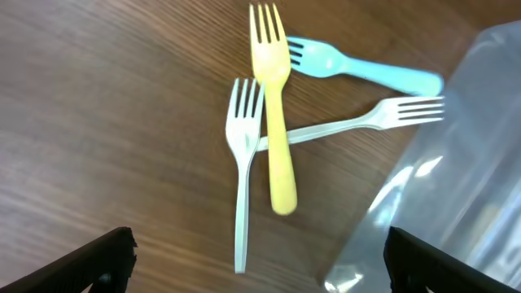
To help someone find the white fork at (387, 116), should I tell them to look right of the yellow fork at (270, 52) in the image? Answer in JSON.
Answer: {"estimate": "yes"}
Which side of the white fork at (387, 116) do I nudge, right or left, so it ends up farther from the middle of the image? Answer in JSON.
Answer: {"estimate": "left"}
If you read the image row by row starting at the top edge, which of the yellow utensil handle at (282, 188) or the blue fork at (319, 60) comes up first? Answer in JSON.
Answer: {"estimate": "the blue fork"}
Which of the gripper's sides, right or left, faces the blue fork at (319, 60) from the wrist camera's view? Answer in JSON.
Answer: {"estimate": "right"}
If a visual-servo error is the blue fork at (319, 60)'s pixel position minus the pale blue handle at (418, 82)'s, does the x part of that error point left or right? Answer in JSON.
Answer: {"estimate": "left"}
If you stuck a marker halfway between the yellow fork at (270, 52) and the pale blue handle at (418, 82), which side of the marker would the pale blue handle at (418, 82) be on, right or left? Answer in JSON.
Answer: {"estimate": "right"}
